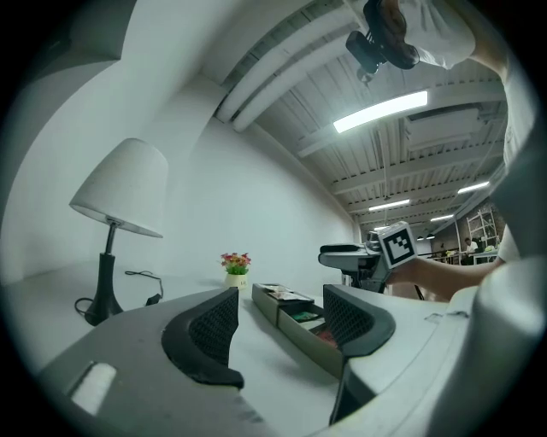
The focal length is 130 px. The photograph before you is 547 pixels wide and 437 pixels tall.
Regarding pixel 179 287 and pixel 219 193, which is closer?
pixel 179 287

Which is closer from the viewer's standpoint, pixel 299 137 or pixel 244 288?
pixel 244 288

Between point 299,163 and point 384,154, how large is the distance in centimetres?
164.0

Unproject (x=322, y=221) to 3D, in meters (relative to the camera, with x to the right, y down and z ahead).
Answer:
(1.029, 0.044, 2.725)

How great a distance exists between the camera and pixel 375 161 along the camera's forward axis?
239.9 cm

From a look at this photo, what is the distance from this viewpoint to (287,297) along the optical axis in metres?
0.342

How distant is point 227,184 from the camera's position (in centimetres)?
125.8

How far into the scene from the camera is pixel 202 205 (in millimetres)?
1040

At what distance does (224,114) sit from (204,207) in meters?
1.129

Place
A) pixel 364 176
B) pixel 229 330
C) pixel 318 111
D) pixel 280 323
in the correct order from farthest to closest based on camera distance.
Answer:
pixel 364 176 → pixel 318 111 → pixel 280 323 → pixel 229 330

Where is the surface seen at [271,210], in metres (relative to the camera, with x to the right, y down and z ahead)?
(-0.055, -0.118, 1.665)

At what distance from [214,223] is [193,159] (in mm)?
633

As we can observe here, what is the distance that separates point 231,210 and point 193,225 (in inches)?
15.66

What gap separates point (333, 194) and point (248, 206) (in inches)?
110.43

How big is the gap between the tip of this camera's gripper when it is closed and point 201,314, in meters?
0.076

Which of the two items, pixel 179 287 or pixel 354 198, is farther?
pixel 354 198

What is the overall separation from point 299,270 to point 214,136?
6.985 ft

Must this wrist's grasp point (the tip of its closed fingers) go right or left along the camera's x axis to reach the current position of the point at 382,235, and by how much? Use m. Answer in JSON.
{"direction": "right", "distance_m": 0.181}

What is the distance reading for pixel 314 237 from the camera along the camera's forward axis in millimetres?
2370

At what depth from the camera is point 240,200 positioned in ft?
4.423

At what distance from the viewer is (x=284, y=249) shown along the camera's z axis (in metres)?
1.732

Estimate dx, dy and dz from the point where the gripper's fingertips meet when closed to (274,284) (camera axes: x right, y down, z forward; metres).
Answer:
(-0.011, 0.217, 0.390)

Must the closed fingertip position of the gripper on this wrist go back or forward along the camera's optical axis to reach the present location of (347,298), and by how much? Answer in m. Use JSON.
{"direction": "back", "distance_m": 0.050}

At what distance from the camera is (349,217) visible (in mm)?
4645

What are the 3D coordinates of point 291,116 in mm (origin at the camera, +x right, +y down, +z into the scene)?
(244, -1640, 1719)

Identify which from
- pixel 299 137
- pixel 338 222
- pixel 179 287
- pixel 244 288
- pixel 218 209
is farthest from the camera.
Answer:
pixel 338 222

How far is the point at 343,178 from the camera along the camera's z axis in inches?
124.82
